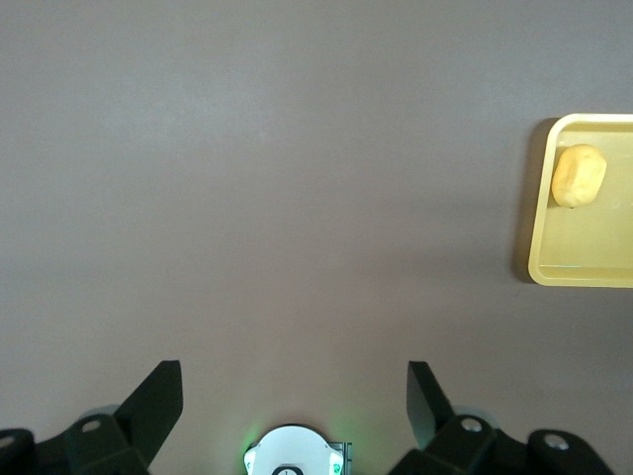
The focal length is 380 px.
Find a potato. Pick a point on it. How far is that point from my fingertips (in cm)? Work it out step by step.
Where the fingertips would meet: pixel (295, 386), depth ≈ 16.4 cm
Potato: pixel (579, 175), depth ≈ 54.7 cm
Ahead = object depth − fingertip depth = 54.7 − 16.4 = 38.3 cm
Right of the fingertips ≈ 38.4 cm
Down from the fingertips ≈ -15.7 cm
Total distance = √(ahead² + right² + down²) = √(38.3² + 38.4² + (-15.7)²) = 56.5 cm
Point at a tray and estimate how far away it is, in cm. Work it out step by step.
Position in the image: (581, 247)
Edge pixels: (580, 114), (580, 285)
Size in pixels = 285 − 114 = 171 px
Real size ≈ 26.4 cm
Depth = focal length × real size ÷ size in pixels = 380 × 26.4 ÷ 171 = 58.7 cm
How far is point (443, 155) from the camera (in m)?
0.589
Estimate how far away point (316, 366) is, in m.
0.682
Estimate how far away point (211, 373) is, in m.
0.694
